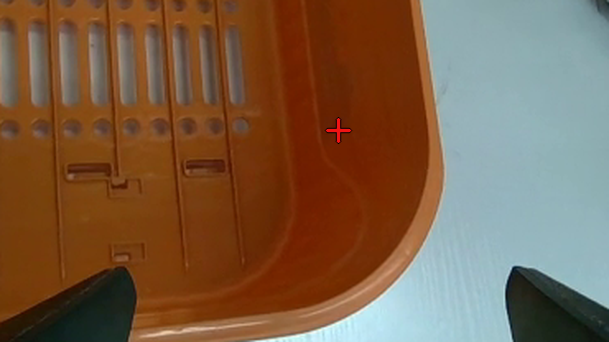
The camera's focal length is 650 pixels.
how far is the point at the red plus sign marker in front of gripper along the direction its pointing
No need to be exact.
The point at the red plus sign marker is 16 cm ahead.
